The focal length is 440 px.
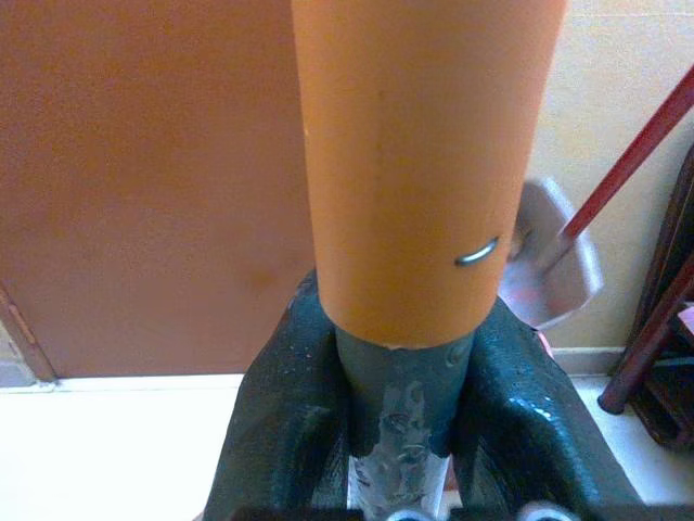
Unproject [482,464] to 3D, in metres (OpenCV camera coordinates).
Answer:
(0.020, 0.030, 0.066)

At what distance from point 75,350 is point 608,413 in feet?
3.68

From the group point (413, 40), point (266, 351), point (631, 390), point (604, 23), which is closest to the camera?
point (413, 40)

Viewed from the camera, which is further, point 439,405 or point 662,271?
point 662,271

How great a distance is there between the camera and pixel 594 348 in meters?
0.97

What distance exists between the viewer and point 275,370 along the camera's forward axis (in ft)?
0.21

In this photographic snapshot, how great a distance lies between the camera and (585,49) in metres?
0.64

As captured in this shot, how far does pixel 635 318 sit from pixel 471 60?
999 millimetres

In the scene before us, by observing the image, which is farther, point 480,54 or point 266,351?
point 266,351

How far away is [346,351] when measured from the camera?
0.06 metres

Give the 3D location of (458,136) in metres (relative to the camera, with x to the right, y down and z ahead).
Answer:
(0.012, -0.014, 0.051)

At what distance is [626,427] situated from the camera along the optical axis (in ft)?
2.91

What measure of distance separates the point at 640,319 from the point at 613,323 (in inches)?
3.08

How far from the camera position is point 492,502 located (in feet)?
0.21

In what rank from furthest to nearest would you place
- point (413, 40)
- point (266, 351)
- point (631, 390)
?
point (631, 390) → point (266, 351) → point (413, 40)

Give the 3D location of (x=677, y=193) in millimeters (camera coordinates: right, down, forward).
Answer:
(536, -108, 722)

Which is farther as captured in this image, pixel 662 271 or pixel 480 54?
pixel 662 271

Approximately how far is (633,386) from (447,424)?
102.0 centimetres

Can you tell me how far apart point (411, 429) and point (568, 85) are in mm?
751

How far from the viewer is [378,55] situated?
4.8 centimetres

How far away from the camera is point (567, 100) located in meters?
0.69

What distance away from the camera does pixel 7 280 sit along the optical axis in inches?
31.66

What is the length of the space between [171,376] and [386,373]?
1.03 m
